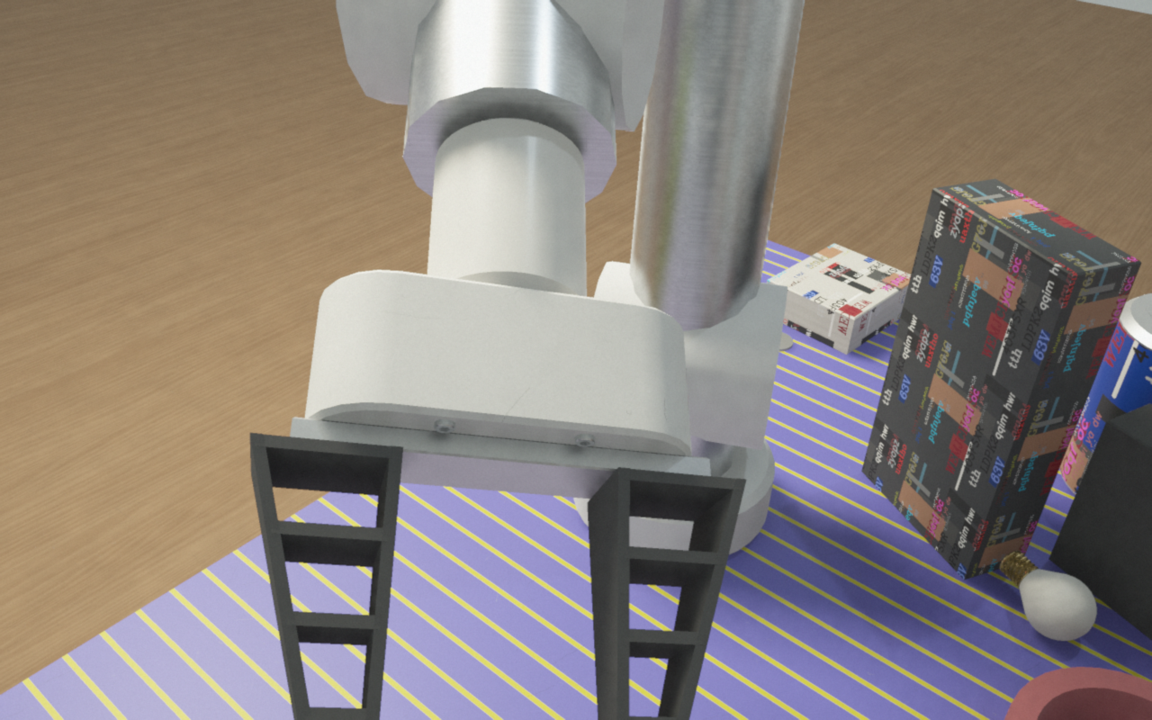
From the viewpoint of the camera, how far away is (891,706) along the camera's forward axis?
1.421 ft

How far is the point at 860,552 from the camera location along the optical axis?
512mm

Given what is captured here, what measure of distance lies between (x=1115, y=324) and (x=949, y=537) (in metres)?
0.137

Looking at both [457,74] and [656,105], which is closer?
[457,74]

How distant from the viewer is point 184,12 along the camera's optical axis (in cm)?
385.9

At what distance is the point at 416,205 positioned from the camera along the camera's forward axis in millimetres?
2483

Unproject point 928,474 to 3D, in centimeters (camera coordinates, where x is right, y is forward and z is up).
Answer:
(18.2, 50.8, -5.9)

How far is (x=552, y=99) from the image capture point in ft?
0.872

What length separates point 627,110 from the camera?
0.309 meters

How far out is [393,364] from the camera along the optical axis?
227 mm

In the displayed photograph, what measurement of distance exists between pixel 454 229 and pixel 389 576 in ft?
0.302

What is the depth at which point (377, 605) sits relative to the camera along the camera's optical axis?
0.212 m

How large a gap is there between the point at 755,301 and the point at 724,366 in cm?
3.5

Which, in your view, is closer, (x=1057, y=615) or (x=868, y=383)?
(x=1057, y=615)

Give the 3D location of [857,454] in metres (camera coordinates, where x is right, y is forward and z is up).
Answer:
(0.165, 0.577, -0.056)

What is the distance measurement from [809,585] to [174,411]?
151.6 cm

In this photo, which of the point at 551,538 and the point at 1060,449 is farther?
the point at 551,538
